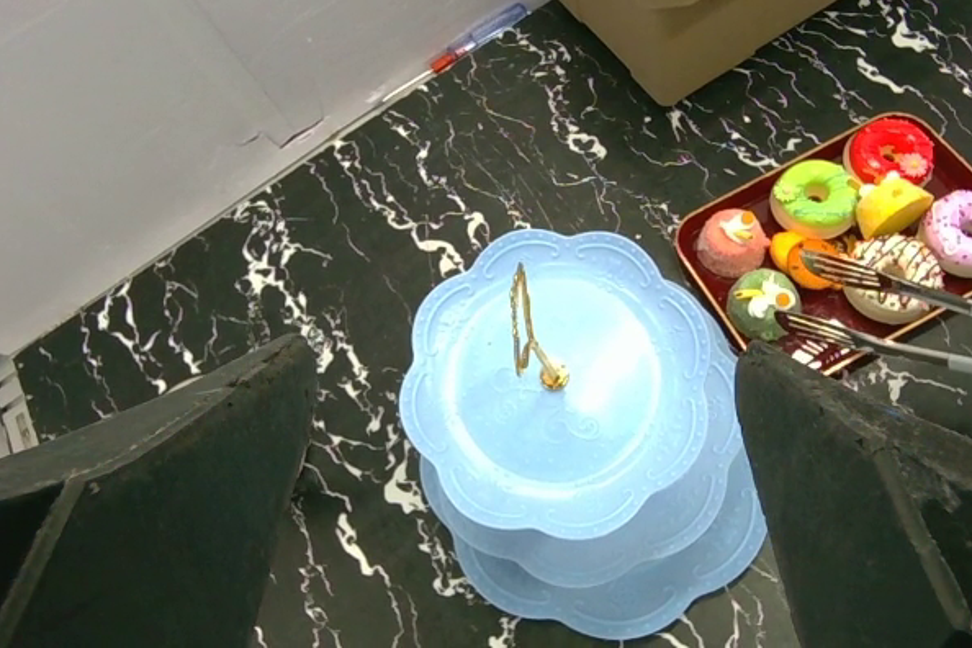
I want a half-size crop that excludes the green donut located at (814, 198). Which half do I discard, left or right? right
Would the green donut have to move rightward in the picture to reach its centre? no
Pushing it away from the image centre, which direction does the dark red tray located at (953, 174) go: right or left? right
